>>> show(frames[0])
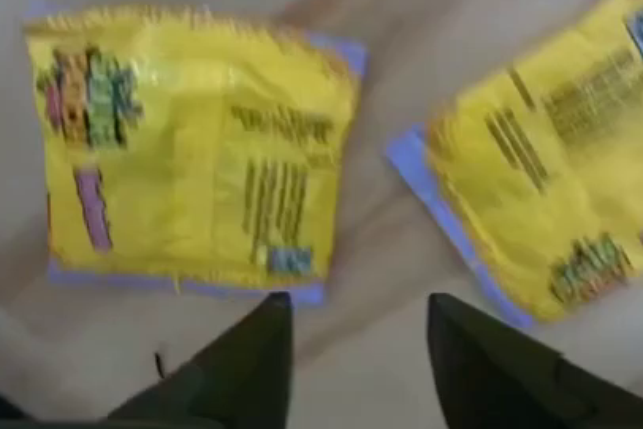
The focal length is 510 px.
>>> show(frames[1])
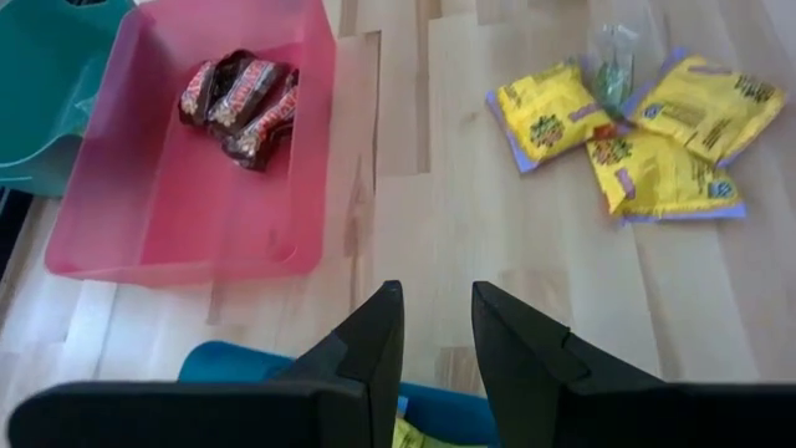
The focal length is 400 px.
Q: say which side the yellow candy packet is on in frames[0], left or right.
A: left
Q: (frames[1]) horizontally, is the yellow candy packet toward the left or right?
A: right
